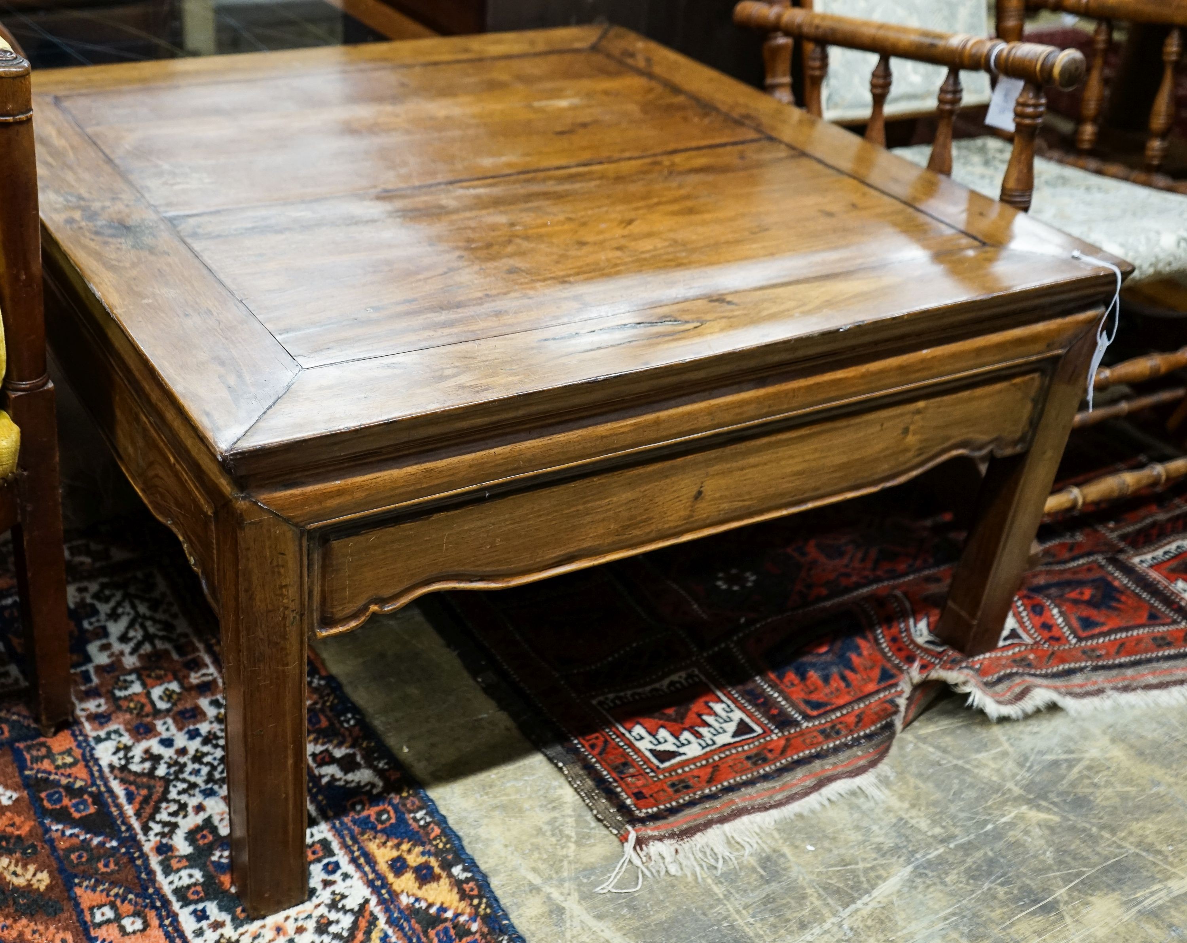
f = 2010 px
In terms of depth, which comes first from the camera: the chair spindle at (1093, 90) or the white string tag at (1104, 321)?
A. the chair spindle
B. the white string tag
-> B.
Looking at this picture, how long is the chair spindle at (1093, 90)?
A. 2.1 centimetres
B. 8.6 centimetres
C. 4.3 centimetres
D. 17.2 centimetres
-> D.
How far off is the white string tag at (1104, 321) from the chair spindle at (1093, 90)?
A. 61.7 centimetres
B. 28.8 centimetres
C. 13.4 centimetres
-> A.
